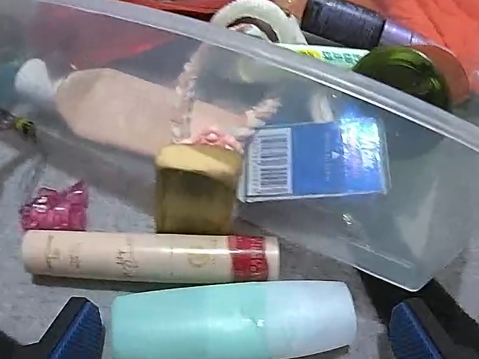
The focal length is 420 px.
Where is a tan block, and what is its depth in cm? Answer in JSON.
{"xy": [194, 187], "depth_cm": 11.7}
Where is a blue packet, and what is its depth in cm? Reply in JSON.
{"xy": [319, 157], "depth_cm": 10.7}
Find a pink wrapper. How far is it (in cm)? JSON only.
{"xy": [56, 208], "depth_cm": 14.0}
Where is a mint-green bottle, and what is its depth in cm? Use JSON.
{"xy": [231, 332], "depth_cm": 11.0}
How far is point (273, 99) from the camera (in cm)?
9.8
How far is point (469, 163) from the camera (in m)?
0.084
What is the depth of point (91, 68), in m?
0.121
